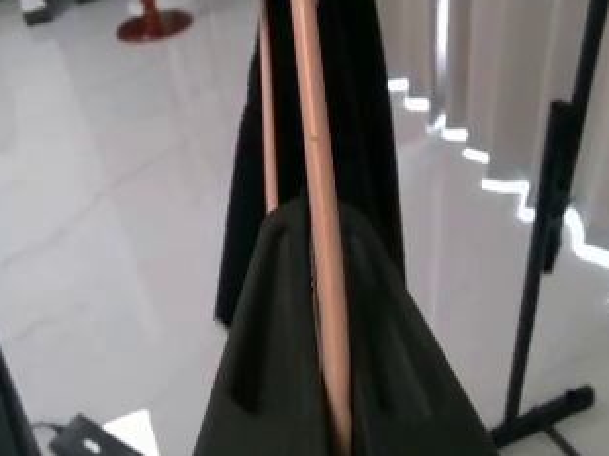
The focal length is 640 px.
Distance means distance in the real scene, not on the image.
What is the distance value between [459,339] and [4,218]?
150.5 cm

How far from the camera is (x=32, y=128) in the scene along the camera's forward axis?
8.249 ft

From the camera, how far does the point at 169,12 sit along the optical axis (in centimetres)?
320.0

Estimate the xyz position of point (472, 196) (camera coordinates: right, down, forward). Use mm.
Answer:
(479, -90, 1858)

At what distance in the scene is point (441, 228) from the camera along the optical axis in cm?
177.0

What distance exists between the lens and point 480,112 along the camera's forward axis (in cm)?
190.4

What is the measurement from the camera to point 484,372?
4.578 ft

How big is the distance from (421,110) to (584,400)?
1.212m

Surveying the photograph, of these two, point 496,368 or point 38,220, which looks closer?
point 496,368

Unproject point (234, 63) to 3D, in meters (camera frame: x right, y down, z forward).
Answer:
(-0.300, -0.692, 2.659)

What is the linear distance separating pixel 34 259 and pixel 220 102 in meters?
0.945

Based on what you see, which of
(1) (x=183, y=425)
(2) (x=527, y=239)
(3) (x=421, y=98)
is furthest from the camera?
(3) (x=421, y=98)

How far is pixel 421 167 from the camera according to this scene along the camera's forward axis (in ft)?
6.524

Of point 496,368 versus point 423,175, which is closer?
point 496,368

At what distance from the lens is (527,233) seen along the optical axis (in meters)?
1.708

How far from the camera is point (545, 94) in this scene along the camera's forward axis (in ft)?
5.252

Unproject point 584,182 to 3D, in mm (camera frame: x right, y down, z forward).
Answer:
(687, -111, 1610)

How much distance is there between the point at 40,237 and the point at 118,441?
0.899m

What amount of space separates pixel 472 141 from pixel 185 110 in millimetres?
1080

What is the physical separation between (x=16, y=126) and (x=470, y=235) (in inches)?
74.29

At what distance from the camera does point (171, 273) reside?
5.726 feet

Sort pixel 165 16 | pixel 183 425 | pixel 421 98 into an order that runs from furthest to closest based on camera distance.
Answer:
pixel 165 16 > pixel 421 98 > pixel 183 425

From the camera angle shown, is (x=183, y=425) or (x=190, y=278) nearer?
(x=183, y=425)
